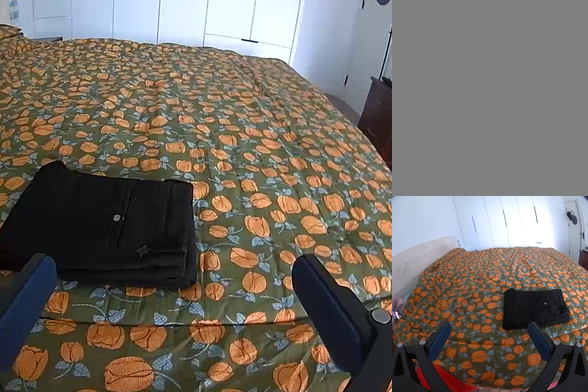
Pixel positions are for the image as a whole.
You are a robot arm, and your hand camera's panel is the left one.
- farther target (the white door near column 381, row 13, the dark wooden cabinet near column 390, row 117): The white door
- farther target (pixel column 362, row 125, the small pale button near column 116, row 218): Pixel column 362, row 125
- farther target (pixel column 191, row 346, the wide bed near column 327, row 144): The wide bed near column 327, row 144
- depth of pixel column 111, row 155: 59 cm
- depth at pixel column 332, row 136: 80 cm
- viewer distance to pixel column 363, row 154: 75 cm
